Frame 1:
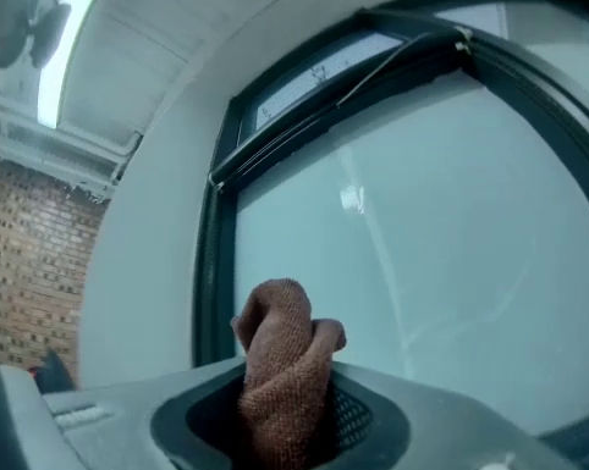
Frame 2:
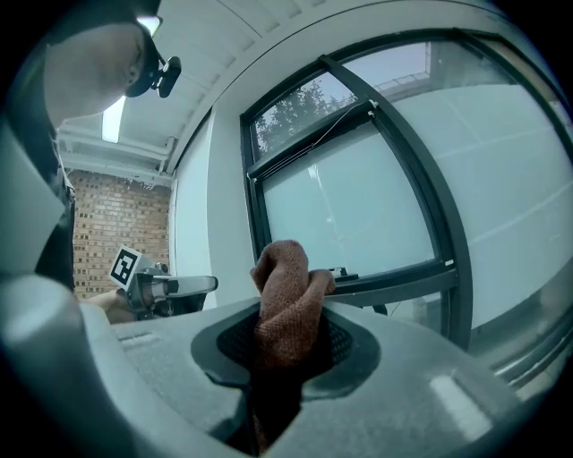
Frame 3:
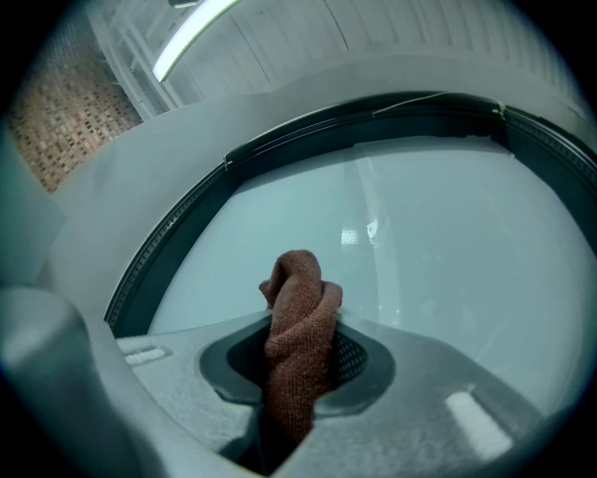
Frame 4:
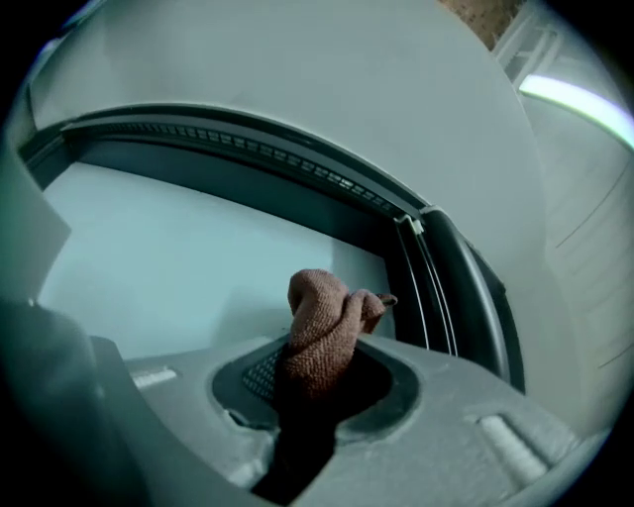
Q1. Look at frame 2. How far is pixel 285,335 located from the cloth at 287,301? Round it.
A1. 2 centimeters.

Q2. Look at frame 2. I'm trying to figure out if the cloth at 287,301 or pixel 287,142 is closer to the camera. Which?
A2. The cloth at 287,301.

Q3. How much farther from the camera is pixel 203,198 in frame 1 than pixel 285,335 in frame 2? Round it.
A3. 59 centimeters.

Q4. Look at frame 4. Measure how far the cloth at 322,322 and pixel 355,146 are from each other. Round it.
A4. 24 centimeters.

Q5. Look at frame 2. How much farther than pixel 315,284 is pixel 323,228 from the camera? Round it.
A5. 60 centimeters.

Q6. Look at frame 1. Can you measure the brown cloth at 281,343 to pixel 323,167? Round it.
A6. 46 centimeters.

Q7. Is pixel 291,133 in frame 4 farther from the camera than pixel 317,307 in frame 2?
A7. Yep.

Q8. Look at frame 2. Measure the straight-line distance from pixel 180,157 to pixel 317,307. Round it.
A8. 232 centimeters.

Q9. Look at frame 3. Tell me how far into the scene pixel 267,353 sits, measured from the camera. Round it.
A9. 6 centimeters.

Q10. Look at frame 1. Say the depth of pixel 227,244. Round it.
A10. 56 centimeters.

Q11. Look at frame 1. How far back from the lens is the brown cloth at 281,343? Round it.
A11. 7 centimeters.

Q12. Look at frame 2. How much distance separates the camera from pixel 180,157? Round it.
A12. 149 centimeters.

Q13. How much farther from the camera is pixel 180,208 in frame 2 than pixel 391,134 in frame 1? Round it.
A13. 73 centimeters.

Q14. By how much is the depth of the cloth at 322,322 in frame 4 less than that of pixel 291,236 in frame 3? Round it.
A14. 11 centimeters.

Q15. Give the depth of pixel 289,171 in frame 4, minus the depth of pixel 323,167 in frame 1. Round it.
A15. -32 centimeters.

